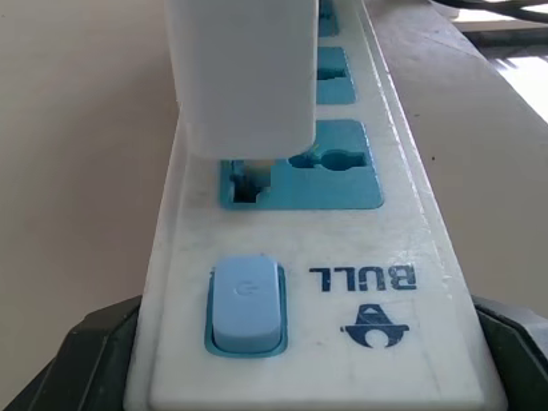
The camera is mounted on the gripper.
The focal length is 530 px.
The z-distance from the camera to the blue socket is 11cm.
The camera sees the charger at a depth of 8cm.
The range from the camera to the blue switch is 9cm.
The Euclidean distance from the charger to the blue socket measures 4cm.
